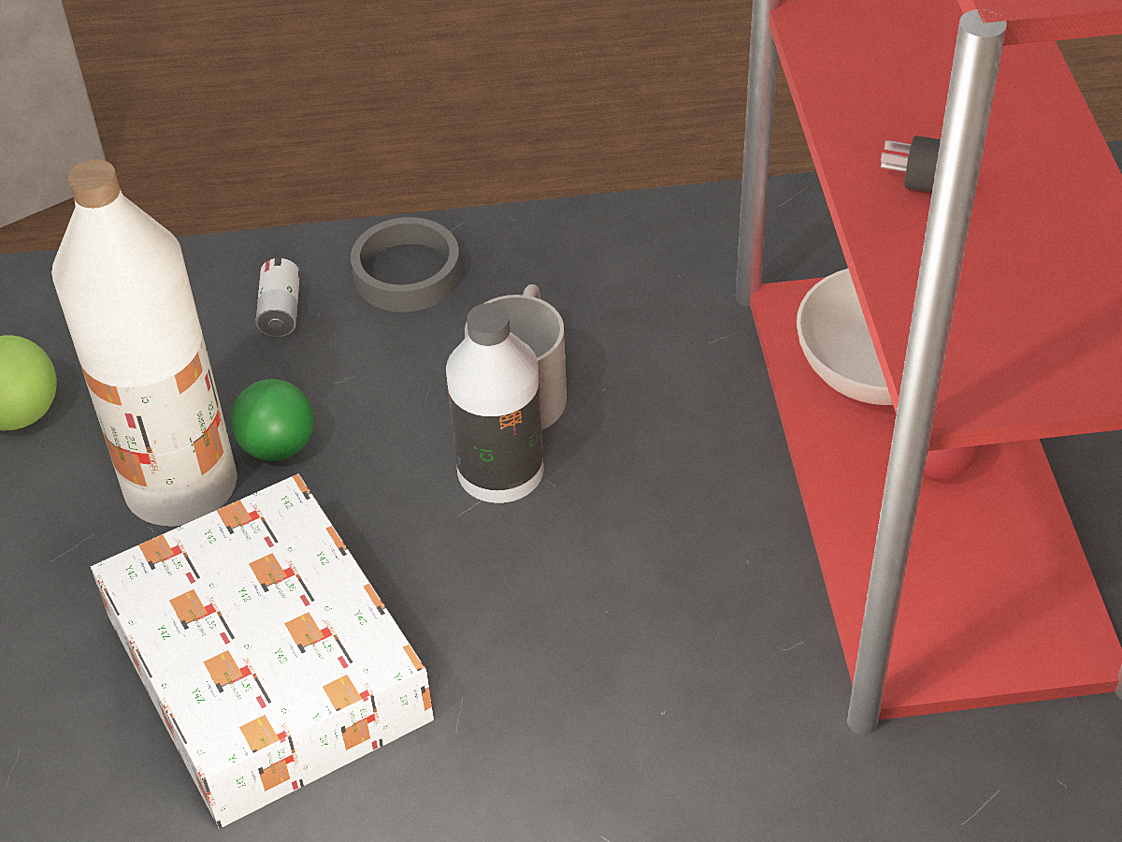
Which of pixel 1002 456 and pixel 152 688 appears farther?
pixel 1002 456

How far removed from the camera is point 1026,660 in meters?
1.268

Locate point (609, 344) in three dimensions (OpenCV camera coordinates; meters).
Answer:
(0.040, -0.063, 1.502)

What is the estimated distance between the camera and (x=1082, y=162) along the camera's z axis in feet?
3.892

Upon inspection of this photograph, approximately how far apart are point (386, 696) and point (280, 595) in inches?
4.36

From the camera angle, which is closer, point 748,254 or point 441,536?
point 441,536

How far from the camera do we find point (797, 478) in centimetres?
140.0

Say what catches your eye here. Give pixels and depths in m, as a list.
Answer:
- battery (278,297): 1.503 m
- bottle (142,353): 1.250 m

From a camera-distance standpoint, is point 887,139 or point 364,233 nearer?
point 887,139

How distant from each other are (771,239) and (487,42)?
1864 millimetres

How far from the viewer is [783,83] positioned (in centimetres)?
323.3

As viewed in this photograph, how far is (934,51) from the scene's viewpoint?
1268 millimetres

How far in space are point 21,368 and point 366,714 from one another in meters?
0.423

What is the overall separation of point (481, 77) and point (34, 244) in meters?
0.837

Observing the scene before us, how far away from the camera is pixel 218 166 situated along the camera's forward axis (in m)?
3.127

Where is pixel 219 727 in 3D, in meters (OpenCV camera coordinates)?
(-0.223, 0.200, 1.192)

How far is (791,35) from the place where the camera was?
4.218ft

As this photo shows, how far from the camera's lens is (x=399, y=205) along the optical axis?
9.998 feet
